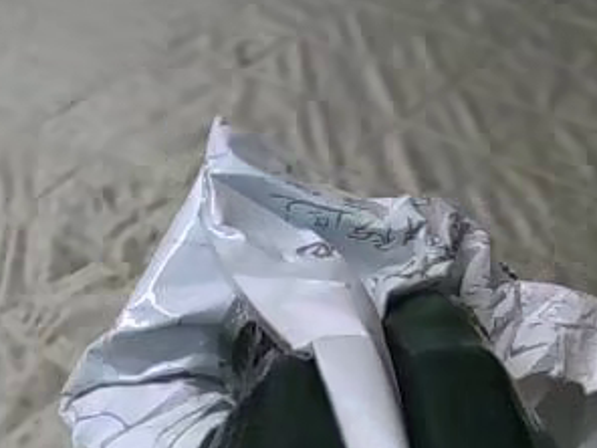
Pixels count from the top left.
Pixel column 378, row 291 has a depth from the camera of 94 millimetres.
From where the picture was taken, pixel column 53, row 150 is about 747 millimetres away.
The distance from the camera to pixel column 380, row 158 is 707 millimetres.
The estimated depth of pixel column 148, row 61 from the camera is 858 millimetres.
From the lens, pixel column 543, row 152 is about 704 millimetres away.
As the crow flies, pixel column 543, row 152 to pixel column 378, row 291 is 644 millimetres.
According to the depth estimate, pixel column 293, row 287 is 88 millimetres from the camera.
